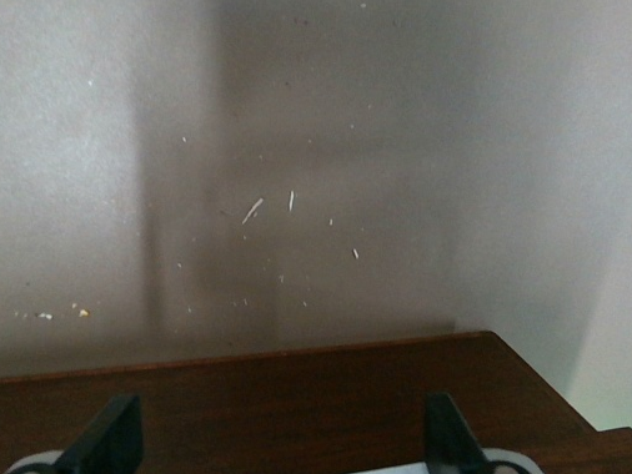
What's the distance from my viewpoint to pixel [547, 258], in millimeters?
About 312 millimeters
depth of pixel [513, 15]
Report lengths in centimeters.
About 24.8 centimeters
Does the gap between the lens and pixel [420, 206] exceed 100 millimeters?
Yes
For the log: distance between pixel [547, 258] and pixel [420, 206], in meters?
About 0.101 meters
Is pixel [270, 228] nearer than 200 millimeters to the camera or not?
No
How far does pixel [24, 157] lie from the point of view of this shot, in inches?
About 8.4 inches
